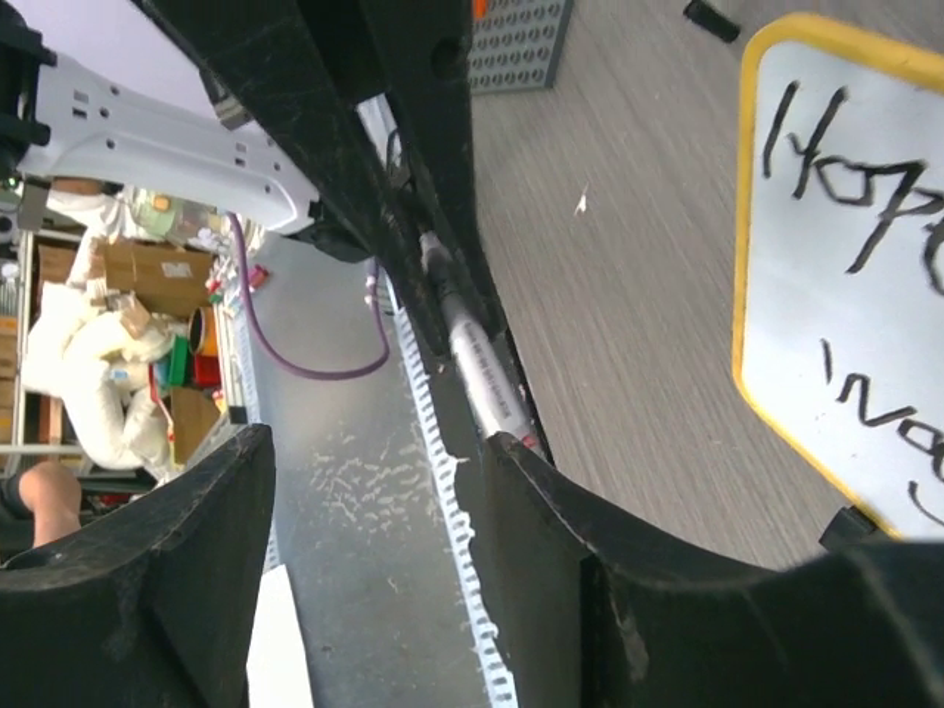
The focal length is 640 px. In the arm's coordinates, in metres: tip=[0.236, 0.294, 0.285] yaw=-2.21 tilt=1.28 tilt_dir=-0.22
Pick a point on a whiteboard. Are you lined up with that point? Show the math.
Whiteboard: pixel (879, 303)
Going straight down, the gripper lands at: (810, 461)
Error right in the image ≈ 0.061 m
Error up in the image ≈ 0.045 m
Image right, in the arm's axes = (cos(yaw), sin(yaw)) = (cos(-2.21), sin(-2.21)) = (-0.597, -0.803)
Image up, in the arm's axes = (-sin(yaw), cos(yaw)) = (0.803, -0.597)
Move = error right × image right + error up × image up = 0.061 × (-0.597, -0.803) + 0.045 × (0.803, -0.597) = (0.000, -0.076) m
Goal = tip + move = (0.236, 0.294) + (0.000, -0.076) = (0.236, 0.218) m
Distance to move = √(0.000² + (-0.076)²) = 0.076 m
Lined up (within 0.02 m)? 0.076 ≥ 0.02, so no
